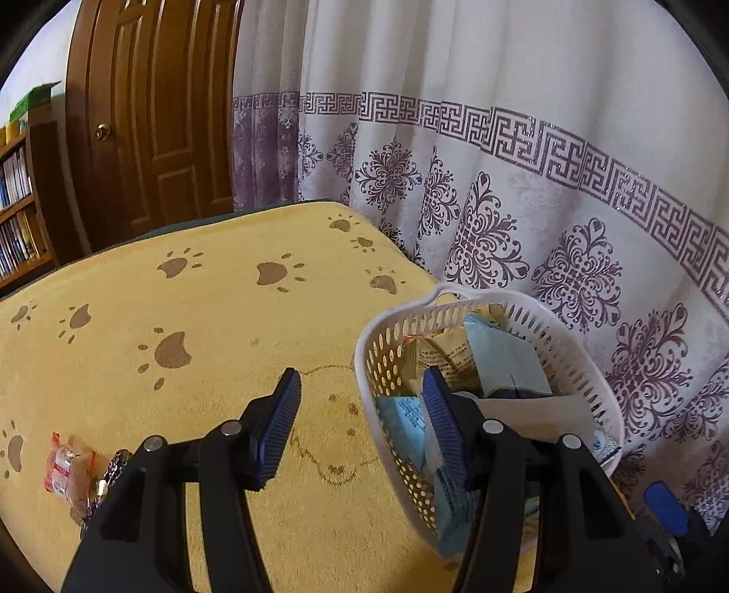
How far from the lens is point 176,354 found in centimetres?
20.5

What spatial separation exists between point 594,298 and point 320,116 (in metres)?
0.570

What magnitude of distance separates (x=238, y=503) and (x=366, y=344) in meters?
0.115

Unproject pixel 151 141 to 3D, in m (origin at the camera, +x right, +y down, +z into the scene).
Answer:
(-0.844, -0.641, 0.748)

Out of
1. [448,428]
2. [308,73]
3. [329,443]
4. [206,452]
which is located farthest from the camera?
[308,73]

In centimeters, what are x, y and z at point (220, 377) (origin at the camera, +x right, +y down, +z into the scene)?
(-11.4, 6.1, 20.0)

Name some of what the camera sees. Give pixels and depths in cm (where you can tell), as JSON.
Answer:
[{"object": "patterned curtain", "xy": [501, 160], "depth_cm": 20.9}, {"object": "yellow towel", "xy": [219, 329], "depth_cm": 23.4}, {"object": "orange-and-white wrapped snack", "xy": [66, 465]}, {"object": "wooden door", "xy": [155, 114], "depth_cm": 68.7}, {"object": "white basket", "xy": [588, 370], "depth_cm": 15.0}]

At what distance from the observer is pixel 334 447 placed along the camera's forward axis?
0.569 feet

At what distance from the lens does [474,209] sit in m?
0.260

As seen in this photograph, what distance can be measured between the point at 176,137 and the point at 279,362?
1144 mm

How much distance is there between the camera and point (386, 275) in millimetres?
323

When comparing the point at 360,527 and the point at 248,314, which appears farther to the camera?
the point at 248,314

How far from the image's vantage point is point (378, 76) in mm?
319

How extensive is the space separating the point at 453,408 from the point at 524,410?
2.13 inches

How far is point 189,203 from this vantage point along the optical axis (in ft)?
3.304

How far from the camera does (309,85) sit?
0.452 metres

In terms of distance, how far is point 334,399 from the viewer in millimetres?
202

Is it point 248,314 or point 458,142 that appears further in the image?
point 458,142
